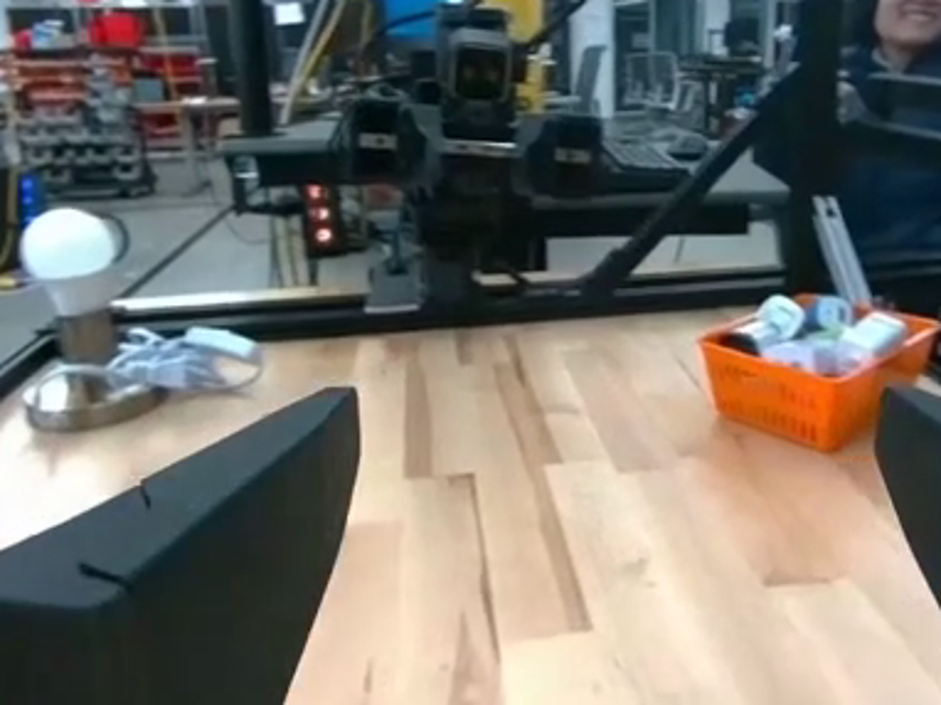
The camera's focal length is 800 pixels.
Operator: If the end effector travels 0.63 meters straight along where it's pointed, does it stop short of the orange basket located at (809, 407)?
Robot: no
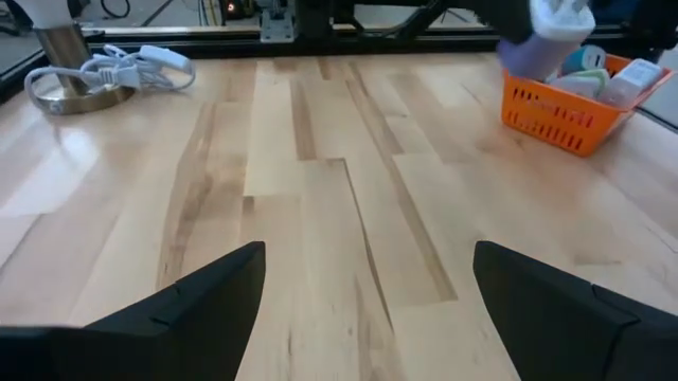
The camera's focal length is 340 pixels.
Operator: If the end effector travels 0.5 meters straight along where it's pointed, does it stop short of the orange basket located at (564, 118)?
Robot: no
